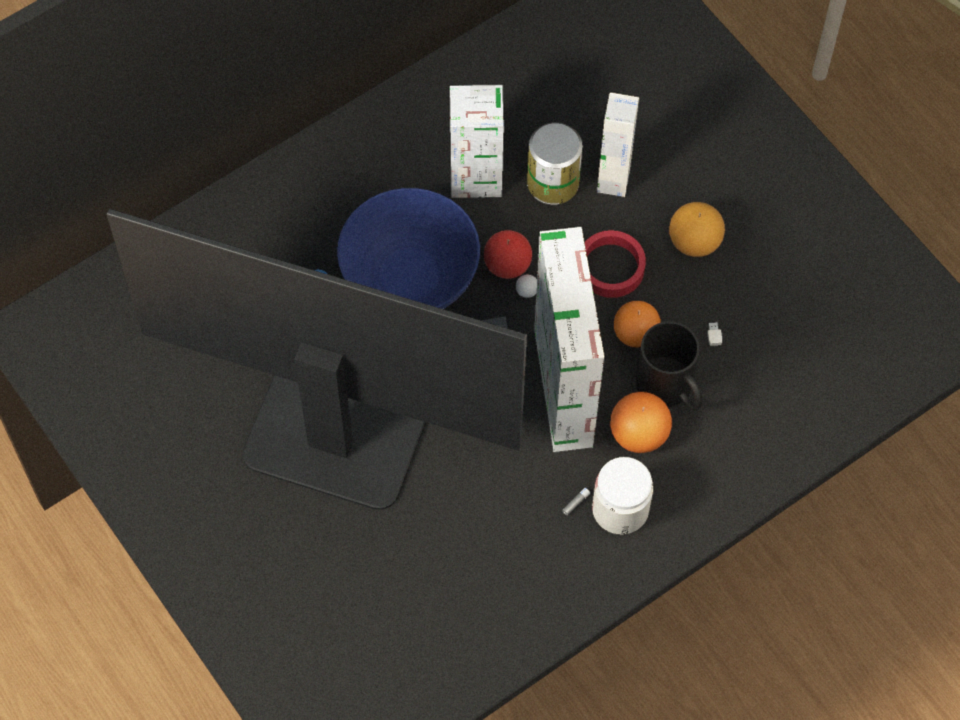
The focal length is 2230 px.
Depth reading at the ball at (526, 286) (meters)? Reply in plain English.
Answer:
Looks like 3.09 m.
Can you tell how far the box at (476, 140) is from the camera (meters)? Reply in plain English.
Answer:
It's 3.05 m away.
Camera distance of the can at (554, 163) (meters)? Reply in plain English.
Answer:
Its depth is about 3.08 m.
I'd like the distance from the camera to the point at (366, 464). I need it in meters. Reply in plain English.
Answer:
Looks like 2.99 m.
